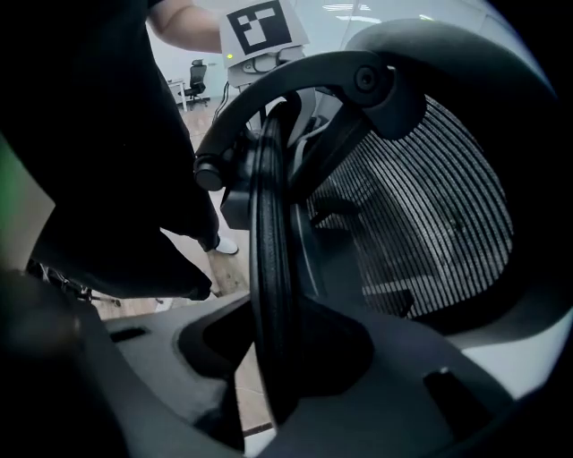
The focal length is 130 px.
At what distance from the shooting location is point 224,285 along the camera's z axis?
0.93m

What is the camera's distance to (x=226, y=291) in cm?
91.9

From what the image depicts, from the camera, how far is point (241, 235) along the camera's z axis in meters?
1.09

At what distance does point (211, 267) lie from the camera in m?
0.96

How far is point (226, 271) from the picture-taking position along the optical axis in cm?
96.9

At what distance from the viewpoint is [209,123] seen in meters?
1.75

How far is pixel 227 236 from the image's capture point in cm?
106.6

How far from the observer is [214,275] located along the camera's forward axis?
93.9cm

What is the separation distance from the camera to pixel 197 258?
93.8 centimetres
